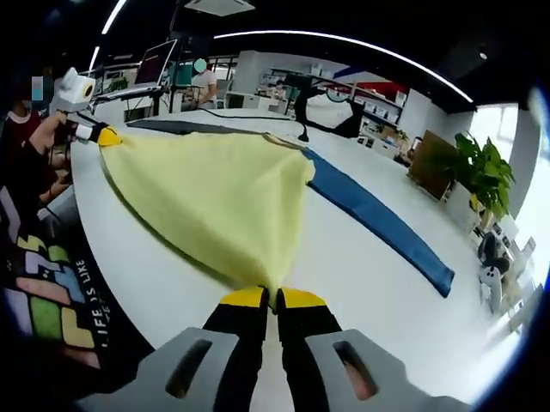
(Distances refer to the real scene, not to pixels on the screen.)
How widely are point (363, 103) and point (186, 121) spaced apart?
16.241 ft

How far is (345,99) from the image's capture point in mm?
1007

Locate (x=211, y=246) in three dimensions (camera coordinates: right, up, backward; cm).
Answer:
(-4.9, -3.4, -13.8)

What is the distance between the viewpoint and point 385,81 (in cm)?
338.6

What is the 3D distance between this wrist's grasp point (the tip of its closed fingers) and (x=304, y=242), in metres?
0.07

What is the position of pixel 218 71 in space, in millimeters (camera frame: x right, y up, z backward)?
(-2112, 5218, -5421)

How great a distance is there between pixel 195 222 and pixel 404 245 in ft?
0.93

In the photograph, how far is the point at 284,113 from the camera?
3.91m

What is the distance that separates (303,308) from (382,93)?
18.032 ft

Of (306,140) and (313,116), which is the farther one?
(313,116)

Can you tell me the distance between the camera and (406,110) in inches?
128.88

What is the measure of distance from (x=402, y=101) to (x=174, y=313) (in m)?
5.42

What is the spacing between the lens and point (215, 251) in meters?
0.14

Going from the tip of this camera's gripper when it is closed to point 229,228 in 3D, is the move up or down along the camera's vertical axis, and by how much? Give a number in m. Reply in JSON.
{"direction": "up", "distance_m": 0.035}

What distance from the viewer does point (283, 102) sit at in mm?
3746

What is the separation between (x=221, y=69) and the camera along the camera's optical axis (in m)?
5.38

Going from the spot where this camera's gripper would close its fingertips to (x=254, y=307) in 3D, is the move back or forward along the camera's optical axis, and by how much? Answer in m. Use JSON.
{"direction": "back", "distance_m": 0.051}

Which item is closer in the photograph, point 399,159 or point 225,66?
point 399,159

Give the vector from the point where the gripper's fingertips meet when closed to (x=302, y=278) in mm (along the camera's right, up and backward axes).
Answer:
(15, -9, -21)

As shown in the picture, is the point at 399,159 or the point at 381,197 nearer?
the point at 381,197

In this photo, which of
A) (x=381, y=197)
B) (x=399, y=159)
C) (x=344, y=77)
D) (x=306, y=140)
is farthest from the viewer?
(x=344, y=77)

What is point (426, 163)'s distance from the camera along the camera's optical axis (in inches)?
22.81

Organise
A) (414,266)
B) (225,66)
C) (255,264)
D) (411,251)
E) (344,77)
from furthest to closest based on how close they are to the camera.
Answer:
(225,66) → (344,77) → (411,251) → (414,266) → (255,264)

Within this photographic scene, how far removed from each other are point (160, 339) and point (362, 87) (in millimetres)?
5627

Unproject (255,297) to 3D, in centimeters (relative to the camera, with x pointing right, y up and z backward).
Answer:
(-0.9, -4.9, -8.8)

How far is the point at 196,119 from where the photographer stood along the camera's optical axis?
547mm

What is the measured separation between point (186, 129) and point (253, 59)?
266.78 inches
